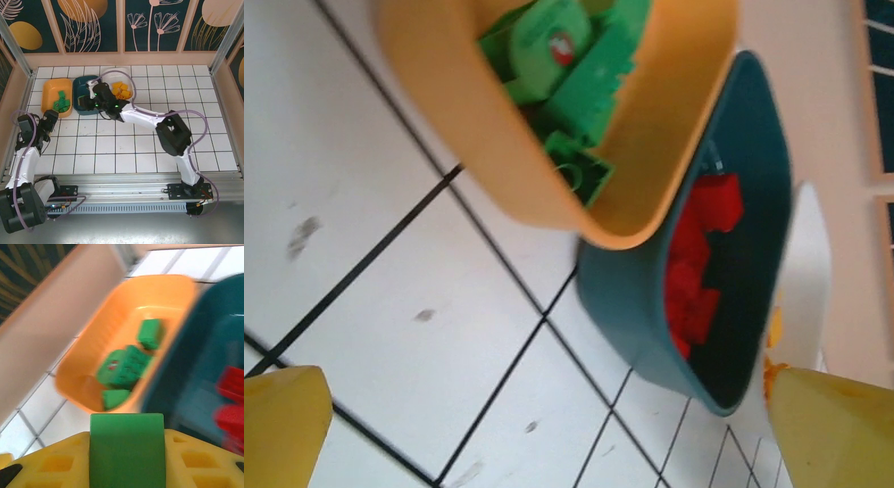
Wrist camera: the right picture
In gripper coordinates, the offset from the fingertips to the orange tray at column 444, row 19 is 3.2 centimeters left, 6.8 centimeters up and 8.4 centimeters forward.
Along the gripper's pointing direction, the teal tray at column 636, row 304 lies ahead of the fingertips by 12.5 centimeters.
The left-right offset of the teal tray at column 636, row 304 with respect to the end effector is 4.7 centimeters right.
